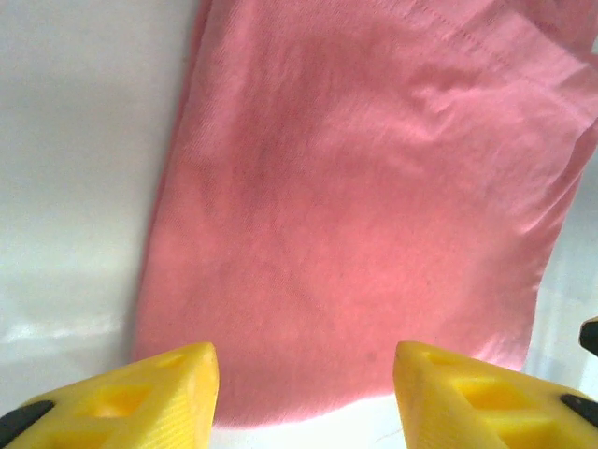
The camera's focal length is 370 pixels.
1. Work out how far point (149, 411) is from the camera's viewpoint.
6.1 centimetres
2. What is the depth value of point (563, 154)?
25.3 centimetres
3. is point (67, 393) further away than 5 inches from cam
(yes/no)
No
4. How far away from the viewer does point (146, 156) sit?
12.8 centimetres
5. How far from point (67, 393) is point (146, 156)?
8.3 centimetres
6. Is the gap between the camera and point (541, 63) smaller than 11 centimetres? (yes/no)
No
